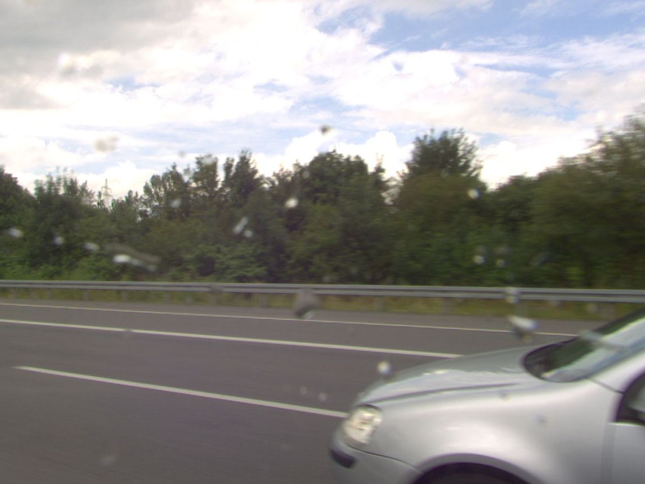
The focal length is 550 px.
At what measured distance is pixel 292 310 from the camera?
1745 centimetres

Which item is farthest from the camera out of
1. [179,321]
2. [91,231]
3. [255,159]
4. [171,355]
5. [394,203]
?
[255,159]

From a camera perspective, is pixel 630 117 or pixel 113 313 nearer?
pixel 113 313

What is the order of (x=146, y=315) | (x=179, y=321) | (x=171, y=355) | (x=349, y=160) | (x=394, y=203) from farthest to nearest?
(x=349, y=160) > (x=394, y=203) > (x=146, y=315) > (x=179, y=321) > (x=171, y=355)

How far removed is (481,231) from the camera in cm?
2981

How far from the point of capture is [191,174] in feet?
150

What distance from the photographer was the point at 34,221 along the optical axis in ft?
124

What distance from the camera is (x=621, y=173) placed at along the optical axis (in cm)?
2329

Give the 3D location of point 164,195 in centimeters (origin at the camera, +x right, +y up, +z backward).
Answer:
(-1393, 393, -4699)

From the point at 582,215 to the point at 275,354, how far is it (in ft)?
66.9

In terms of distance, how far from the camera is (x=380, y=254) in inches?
1137

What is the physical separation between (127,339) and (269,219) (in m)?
21.1

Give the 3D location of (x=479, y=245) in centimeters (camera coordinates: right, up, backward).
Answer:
(715, -20, -2703)

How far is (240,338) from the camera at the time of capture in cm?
1073

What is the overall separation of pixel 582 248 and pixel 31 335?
21811mm

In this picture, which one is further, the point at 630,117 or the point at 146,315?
the point at 630,117

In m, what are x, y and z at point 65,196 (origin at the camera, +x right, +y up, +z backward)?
(-18.63, 3.20, -37.71)

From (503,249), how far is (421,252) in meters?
3.66

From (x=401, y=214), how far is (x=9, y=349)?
75.8ft

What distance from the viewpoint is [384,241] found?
93.2 feet

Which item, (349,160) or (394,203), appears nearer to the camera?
(394,203)

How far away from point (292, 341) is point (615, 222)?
60.5 feet

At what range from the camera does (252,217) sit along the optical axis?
31671 millimetres
